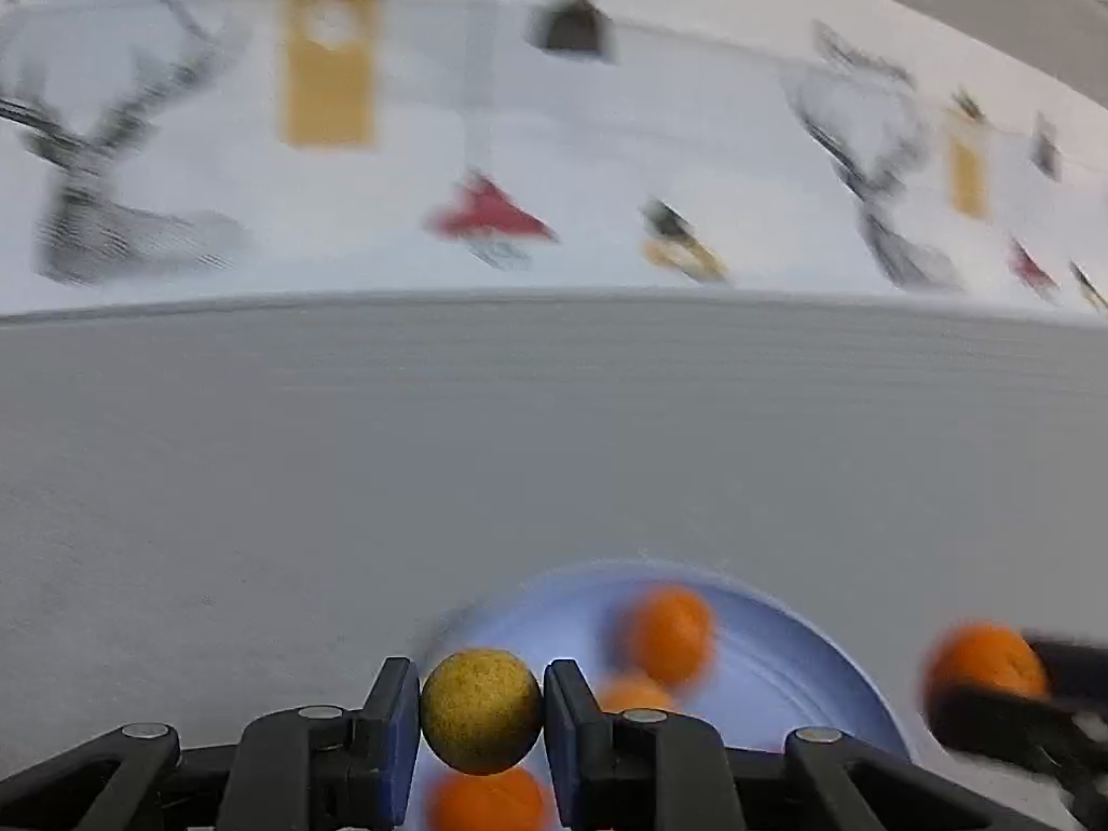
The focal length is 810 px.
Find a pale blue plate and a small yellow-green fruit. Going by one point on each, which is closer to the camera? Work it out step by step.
Pale blue plate: at (791, 659), depth ≈ 30.8 cm
Small yellow-green fruit: at (480, 710), depth ≈ 14.2 cm
Comparison: 14.2 < 30.8
Closer: small yellow-green fruit
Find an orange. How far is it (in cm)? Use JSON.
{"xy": [985, 662], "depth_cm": 17.4}
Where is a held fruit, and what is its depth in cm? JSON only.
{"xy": [486, 818], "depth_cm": 23.1}
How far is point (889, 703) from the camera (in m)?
0.318
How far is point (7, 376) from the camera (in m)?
0.338
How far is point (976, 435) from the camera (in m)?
0.479
